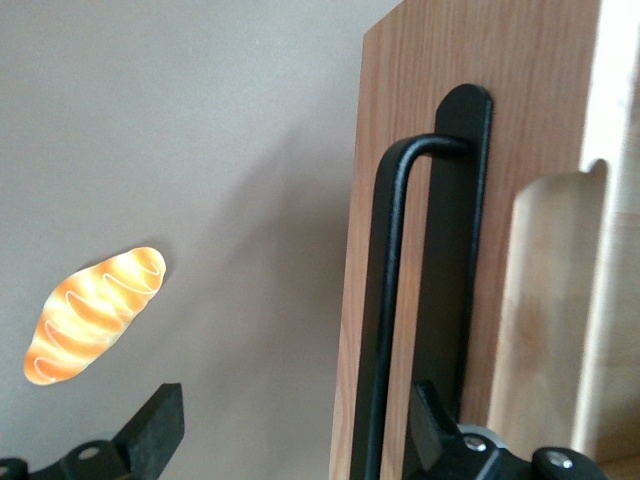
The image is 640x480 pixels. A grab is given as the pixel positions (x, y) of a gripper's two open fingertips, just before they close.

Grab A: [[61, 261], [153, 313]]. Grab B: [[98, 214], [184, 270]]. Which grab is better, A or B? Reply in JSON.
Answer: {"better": "A", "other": "slips"}

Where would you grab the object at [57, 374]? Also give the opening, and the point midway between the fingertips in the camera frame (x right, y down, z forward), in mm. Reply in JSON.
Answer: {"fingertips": [[47, 276], [138, 331]], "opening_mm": 85, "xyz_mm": [-196, 52, 332]}

